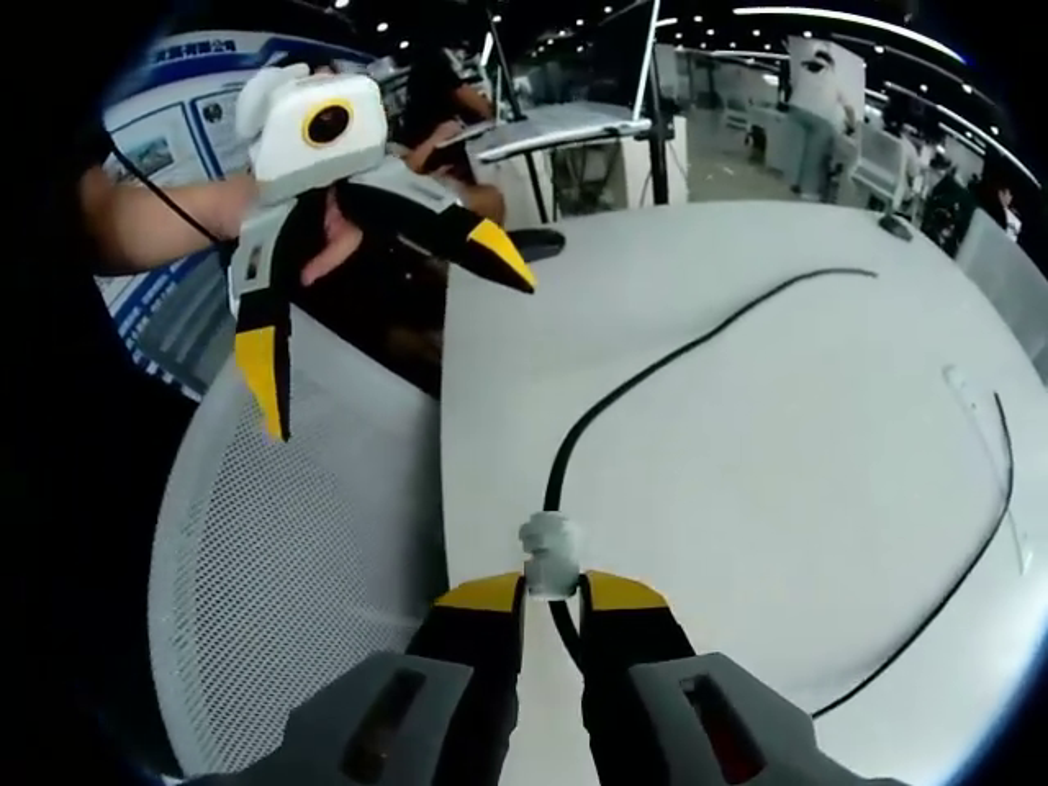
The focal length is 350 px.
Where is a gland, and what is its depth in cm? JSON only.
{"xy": [552, 551], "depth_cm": 10.9}
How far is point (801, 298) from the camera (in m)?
0.30
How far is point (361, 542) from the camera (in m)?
0.22
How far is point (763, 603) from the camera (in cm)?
15.6
